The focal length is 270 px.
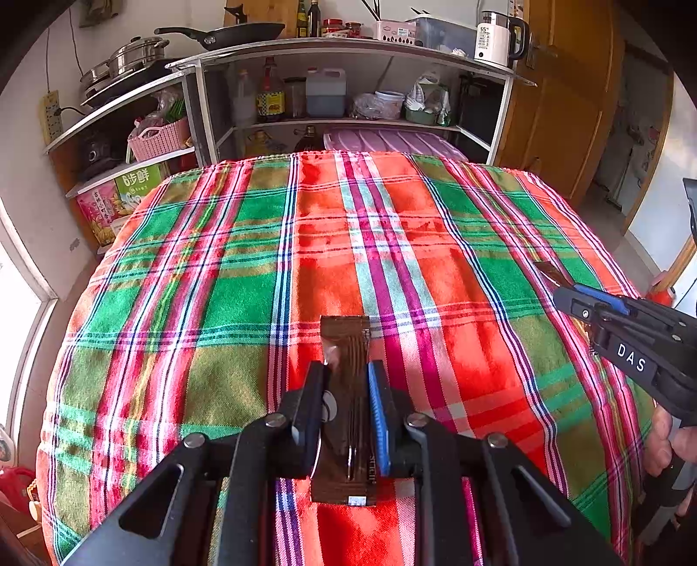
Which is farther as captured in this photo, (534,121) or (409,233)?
(534,121)

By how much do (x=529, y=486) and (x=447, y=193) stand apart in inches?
10.20

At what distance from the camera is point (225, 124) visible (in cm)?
76.4

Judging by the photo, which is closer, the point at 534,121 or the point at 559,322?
the point at 559,322

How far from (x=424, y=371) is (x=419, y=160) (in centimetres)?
26.4

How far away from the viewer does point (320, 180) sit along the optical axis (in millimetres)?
247

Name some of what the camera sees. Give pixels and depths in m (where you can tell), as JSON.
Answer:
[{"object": "plaid cloth", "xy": [209, 270], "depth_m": 0.170}, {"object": "kettle", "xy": [497, 39]}, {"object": "long brown snack wrapper", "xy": [343, 335], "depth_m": 0.127}]

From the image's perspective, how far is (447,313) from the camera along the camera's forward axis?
0.490 ft

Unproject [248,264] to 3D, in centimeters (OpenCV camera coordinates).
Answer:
(-6.6, -2.4, 17.4)

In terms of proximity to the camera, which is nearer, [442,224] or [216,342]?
[216,342]

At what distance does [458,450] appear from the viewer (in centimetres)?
6.5

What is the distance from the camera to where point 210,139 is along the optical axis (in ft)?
2.15

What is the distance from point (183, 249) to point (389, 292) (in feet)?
0.53

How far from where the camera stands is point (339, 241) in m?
0.19

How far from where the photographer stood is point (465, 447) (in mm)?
65

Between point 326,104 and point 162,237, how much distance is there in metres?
0.97

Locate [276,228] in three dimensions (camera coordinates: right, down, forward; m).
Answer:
(-0.053, -0.055, 0.199)

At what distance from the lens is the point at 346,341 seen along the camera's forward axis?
0.400 ft
